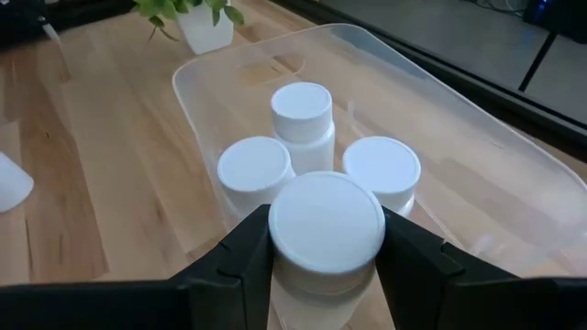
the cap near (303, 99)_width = 3.3 centimeters.
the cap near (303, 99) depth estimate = 17.6 centimeters.
